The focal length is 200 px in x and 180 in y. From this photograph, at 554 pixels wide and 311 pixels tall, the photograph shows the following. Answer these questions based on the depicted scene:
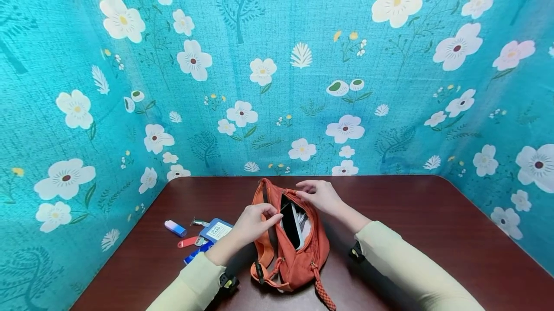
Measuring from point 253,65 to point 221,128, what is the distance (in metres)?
0.232

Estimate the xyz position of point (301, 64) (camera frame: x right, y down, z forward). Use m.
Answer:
(0.074, -0.263, 0.533)

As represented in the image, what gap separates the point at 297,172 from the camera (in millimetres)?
766

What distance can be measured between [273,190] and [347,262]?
0.823 feet

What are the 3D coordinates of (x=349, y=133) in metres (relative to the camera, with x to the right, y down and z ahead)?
(0.249, -0.079, 0.662)

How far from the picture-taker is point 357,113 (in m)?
0.610

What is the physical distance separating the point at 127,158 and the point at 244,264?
0.398 meters

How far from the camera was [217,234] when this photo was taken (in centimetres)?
56.1

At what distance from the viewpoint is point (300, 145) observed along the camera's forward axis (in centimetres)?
69.6

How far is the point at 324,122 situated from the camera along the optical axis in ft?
2.108

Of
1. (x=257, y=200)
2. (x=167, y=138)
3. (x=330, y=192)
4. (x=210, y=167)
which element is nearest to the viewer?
(x=330, y=192)

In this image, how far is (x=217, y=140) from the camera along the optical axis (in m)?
0.678

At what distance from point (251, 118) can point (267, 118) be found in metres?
0.047

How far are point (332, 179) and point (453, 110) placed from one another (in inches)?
16.53

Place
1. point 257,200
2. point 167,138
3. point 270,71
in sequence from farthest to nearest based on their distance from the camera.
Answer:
point 167,138 → point 257,200 → point 270,71

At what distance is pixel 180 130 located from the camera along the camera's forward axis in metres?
0.668

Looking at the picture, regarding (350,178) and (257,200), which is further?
(350,178)

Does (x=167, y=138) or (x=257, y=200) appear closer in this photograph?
(x=257, y=200)

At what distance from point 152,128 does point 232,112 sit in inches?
10.78

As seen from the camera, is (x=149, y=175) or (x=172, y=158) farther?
(x=172, y=158)

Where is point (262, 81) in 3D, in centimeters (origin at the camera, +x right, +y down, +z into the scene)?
(-2.7, -21.8, 53.8)

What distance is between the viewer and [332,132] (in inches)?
26.10

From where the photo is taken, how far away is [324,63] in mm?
527
